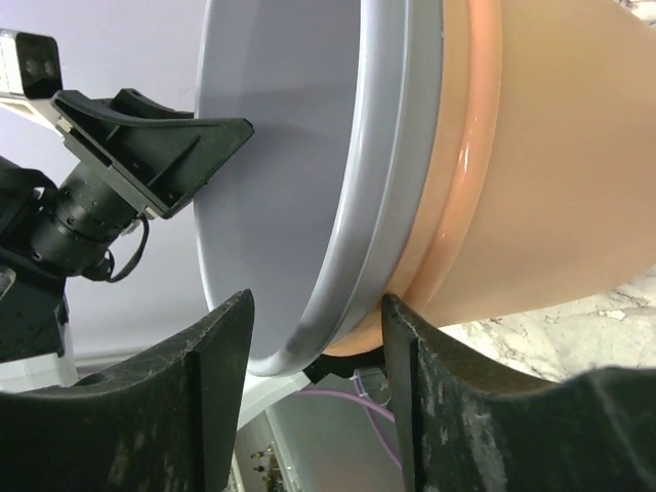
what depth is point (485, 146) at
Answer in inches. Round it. 4 in.
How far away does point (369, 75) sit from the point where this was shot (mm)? 98 mm.
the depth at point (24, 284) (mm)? 282 mm.
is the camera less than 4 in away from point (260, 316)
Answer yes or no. No.
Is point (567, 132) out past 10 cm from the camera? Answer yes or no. Yes.
